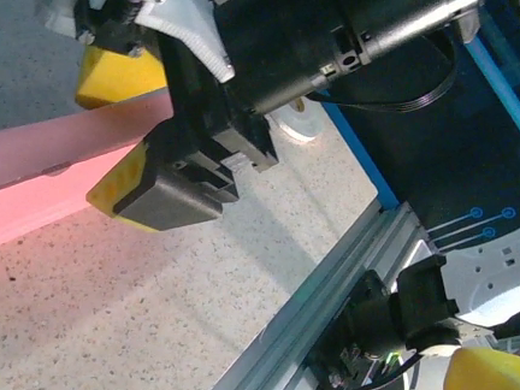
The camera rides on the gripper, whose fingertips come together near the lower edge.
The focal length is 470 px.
Input: After a 8cm push forward along its pointing axis, is the end effector still shy of the pink cardboard seen at <12, 181>?
Output: yes
Input: Determine the left-right offset of the pink cardboard seen at <12, 181> from the fingertips. Report lengths in cm.
Output: 9.6cm left
